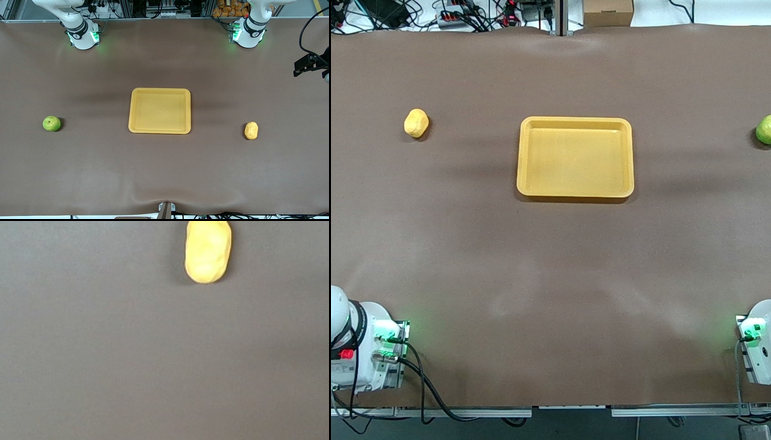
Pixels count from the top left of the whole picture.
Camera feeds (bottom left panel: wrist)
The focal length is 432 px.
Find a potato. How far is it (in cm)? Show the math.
Position in the image: (208, 247)
Opposite edges: (185, 245), (231, 247)
Size in the image = sqrt((231 - 185)^2 + (247 - 245)^2) = 46 px
Real size ≈ 5.9 cm
Distance = focal length * real size / size in the image = 432 * 5.9 / 46 = 55.4 cm
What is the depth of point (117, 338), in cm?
61.3
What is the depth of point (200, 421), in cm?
63.7
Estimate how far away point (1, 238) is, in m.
0.585
